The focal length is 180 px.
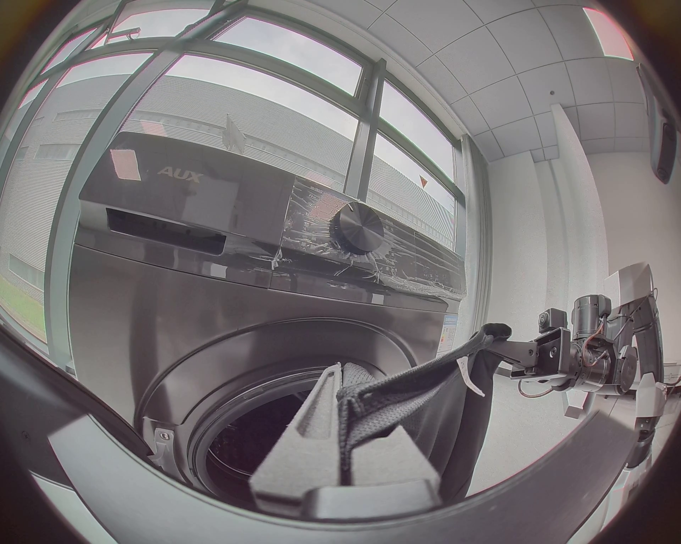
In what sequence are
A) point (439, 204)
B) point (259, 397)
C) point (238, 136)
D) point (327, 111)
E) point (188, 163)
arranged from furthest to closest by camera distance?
point (439, 204)
point (327, 111)
point (238, 136)
point (259, 397)
point (188, 163)

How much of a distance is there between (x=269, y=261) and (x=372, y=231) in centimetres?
11.3

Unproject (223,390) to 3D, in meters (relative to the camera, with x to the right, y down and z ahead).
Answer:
(-0.117, 0.121, 0.146)

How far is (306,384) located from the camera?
18.5 centimetres

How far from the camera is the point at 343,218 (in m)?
0.18

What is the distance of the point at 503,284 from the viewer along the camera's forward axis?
178.4cm

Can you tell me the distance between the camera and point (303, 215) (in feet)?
0.57

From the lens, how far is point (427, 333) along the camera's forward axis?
0.28 m

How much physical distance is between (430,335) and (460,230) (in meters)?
1.97

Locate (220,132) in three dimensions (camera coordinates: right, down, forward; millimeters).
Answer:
(-616, -708, 700)

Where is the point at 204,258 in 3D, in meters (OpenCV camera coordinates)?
(-0.115, -0.011, 0.134)

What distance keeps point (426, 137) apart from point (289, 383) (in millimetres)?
2295

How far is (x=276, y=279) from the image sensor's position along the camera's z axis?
16.4 cm

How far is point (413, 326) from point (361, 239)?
16.3 cm

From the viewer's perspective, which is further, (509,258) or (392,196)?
(509,258)

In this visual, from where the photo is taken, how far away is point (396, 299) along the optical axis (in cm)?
23.9

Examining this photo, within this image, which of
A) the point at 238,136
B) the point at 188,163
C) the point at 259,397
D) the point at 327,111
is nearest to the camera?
the point at 188,163

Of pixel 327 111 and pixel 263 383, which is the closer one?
pixel 263 383

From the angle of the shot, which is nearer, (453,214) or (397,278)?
(397,278)

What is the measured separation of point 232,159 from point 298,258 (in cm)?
11.6

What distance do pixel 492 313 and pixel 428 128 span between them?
2304 mm

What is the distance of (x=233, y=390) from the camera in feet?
0.49

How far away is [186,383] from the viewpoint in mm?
127
